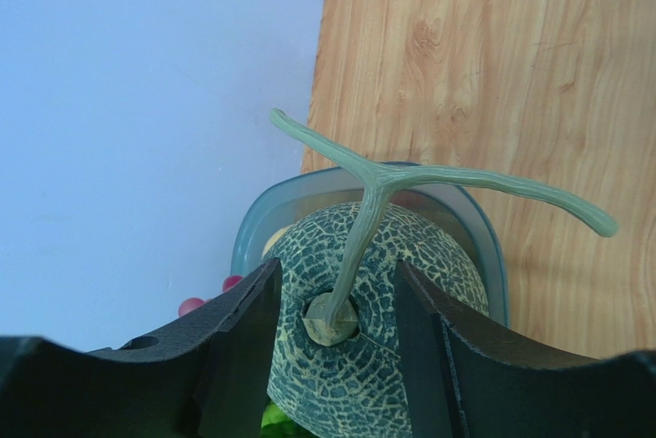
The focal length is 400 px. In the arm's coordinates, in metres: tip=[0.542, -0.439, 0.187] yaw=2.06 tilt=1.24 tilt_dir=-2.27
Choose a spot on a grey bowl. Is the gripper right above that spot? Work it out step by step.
Grey bowl: pixel (496, 265)
Spot straight below the gripper: (343, 273)
Gap right in the image ≈ 0.018 m
Gap up in the image ≈ 0.008 m
Image right, in the arm's axes = (cos(yaw), sin(yaw)) = (cos(2.06), sin(2.06)) = (-0.470, 0.883)
Image up, in the arm's axes = (-sin(yaw), cos(yaw)) = (-0.883, -0.470)
Move = gap right * image right + gap up * image up = 0.018 * (-0.470, 0.883) + 0.008 * (-0.883, -0.470) = (-0.016, 0.012) m
Target = tip + move = (0.542, -0.439) + (-0.016, 0.012) = (0.526, -0.427) m
Distance to move = sqrt((-0.016)^2 + 0.012^2) = 0.02000 m
Lined up (within 0.02 m)? 0.02000 >= 0.02, so no
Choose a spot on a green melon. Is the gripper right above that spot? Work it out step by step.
Green melon: pixel (361, 379)
Spot straight below the gripper: (343, 273)
Gap right in the image ≈ -0.001 m
Gap up in the image ≈ -0.039 m
Image right, in the arm's axes = (cos(yaw), sin(yaw)) = (cos(2.06), sin(2.06)) = (-0.470, 0.883)
Image up, in the arm's axes = (-sin(yaw), cos(yaw)) = (-0.883, -0.470)
Move = gap right * image right + gap up * image up = -0.001 * (-0.470, 0.883) + (-0.039) * (-0.883, -0.470) = (0.035, 0.017) m
Target = tip + move = (0.542, -0.439) + (0.035, 0.017) = (0.577, -0.422) m
Distance to move = sqrt(0.035^2 + 0.017^2) = 0.039 m
Lined up (within 0.02 m)? 0.039 >= 0.02, so no
